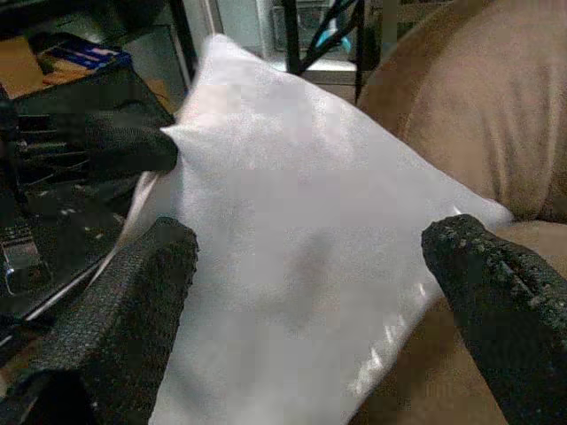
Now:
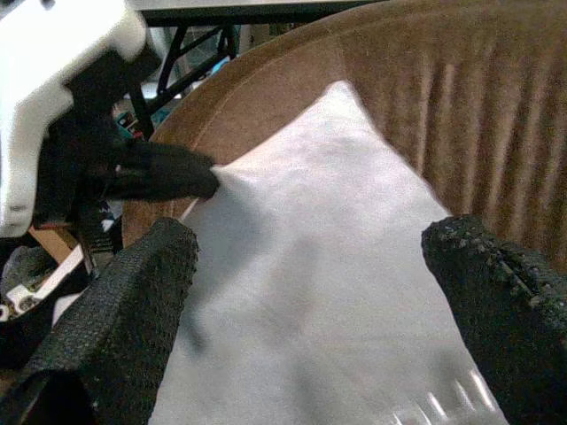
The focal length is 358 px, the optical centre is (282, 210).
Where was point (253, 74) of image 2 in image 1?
[481, 15]
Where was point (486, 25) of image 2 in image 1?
out of view
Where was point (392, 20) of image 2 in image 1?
out of view
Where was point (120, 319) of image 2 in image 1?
on the gripper
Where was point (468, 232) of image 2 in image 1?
on the gripper
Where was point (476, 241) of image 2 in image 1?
on the gripper
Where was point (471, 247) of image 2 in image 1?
on the gripper
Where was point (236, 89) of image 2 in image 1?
[466, 27]
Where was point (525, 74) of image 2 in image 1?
out of view
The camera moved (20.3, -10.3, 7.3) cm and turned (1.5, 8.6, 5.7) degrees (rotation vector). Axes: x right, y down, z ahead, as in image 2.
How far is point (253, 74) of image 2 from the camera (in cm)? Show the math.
Same point in image 1: (481, 15)
Lens distortion: small
Corrected for the turn = (481, 15) rotated by (-1.5, -8.6, -5.7) degrees = (396, 24)
Disparity in x = 396 − 253 = 143 px
Pixels from centre = 396 − 282 = 114 px
Depth = (focal length × move right − pixels from centre × move ahead) ÷ disparity = (358 × 20.3 − 114 × 7.3) ÷ 143 = (7267.4 − 832.2) ÷ 143 = 6435.2 ÷ 143 = 45.0 cm
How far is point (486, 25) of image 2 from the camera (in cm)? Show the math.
Same point in image 1: out of view, so can't triangulate
Depth by eye ≈ 44.6 cm
